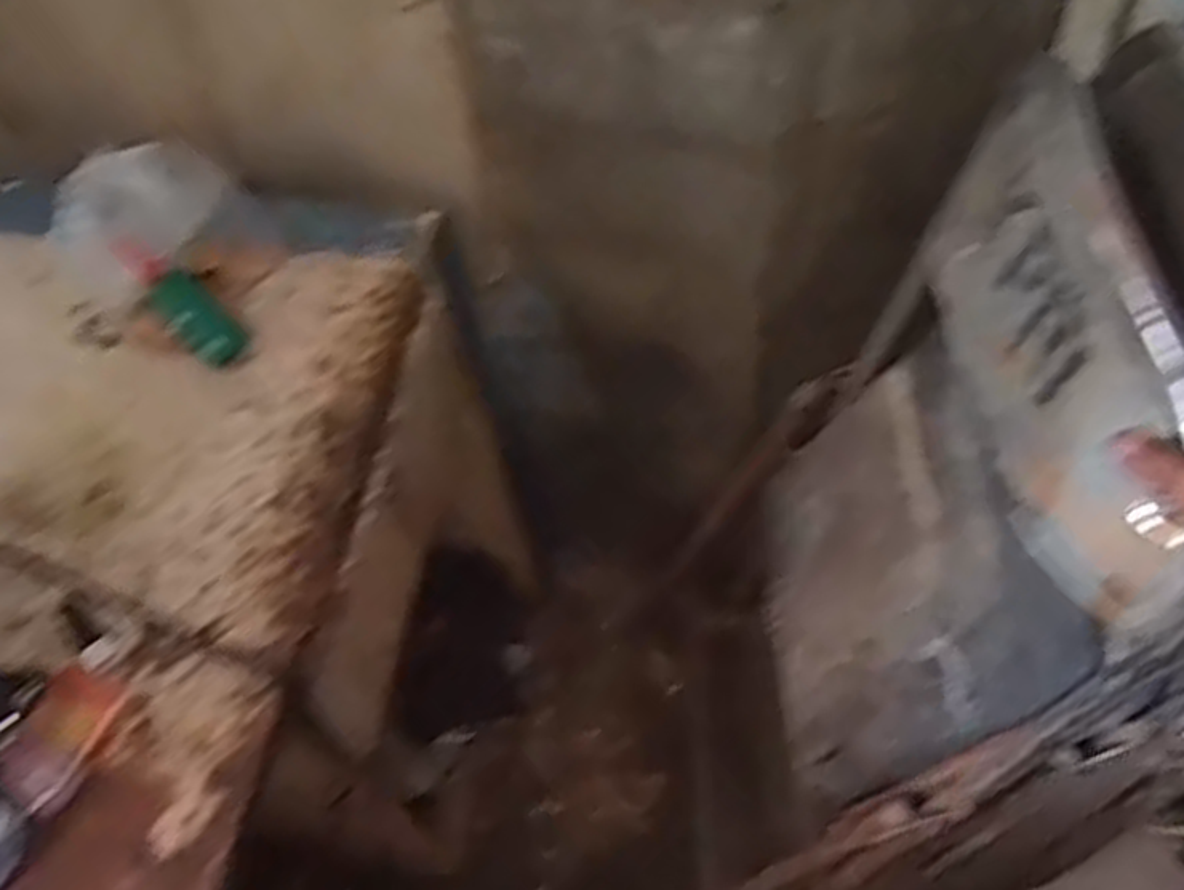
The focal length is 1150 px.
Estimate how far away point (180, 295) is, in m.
0.869
